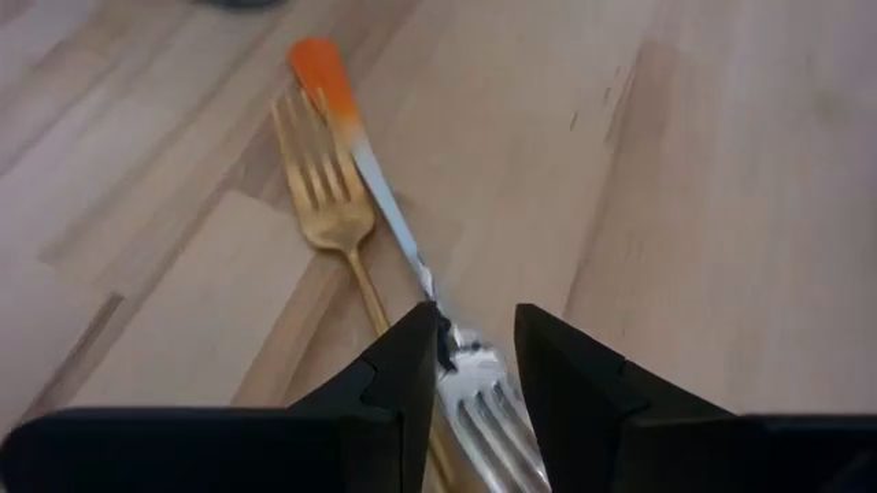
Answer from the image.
### How far does the hand need to go straight ahead to be even with the golden fork at (x=330, y=197)?
A) 0.117m B) 0.197m C) 0.332m D) 0.070m
D

### My fingers vs the golden fork at (x=330, y=197): how far apart, left to right?
A) 0.052m left B) 0.052m right
A

